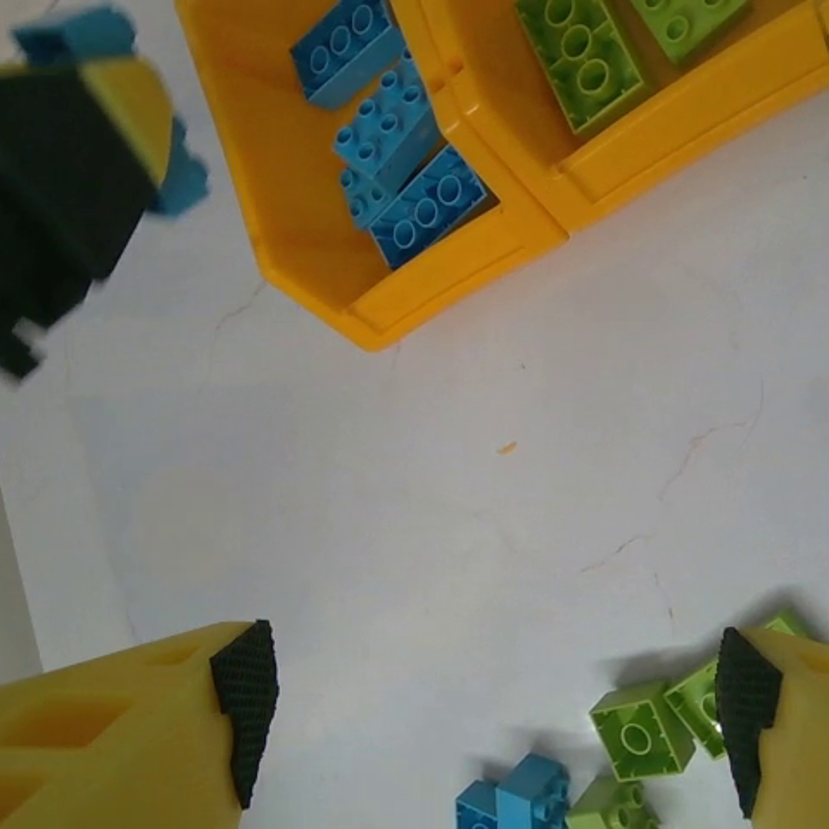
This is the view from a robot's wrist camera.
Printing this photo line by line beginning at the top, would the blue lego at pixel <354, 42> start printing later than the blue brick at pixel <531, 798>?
No.
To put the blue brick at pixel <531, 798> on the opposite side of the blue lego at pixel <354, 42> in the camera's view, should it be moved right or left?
Left.
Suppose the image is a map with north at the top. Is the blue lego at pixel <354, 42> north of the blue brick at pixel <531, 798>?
Yes.
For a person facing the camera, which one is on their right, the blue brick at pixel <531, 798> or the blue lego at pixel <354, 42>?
The blue lego.
